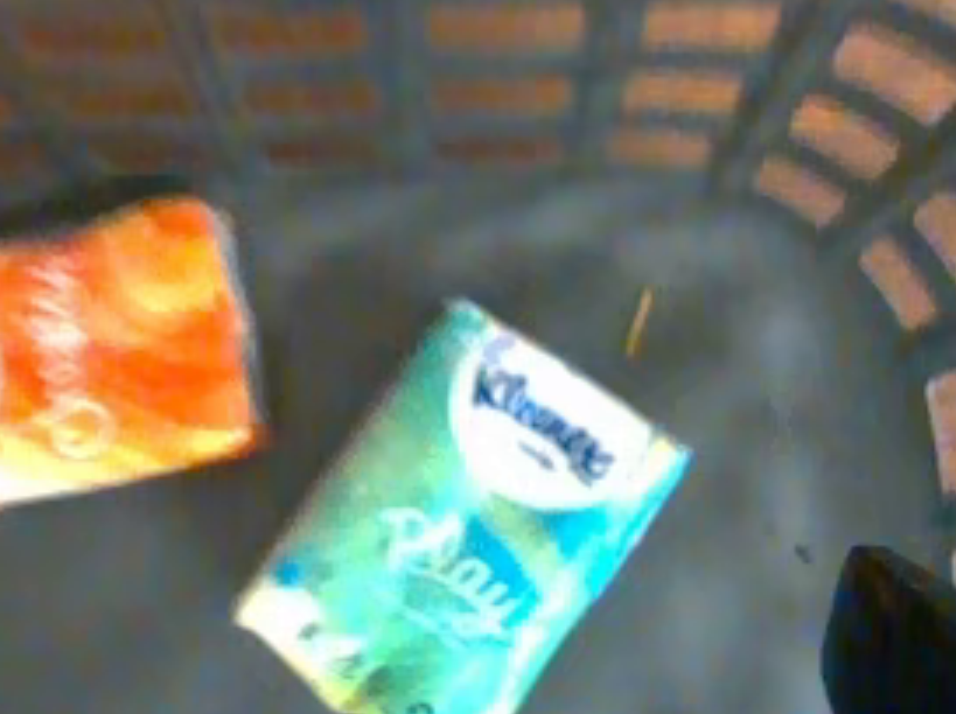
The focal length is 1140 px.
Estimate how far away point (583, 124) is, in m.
0.219
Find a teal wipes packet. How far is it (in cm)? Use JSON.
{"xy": [470, 523], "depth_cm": 20.4}
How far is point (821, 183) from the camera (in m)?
0.214
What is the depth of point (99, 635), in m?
0.234
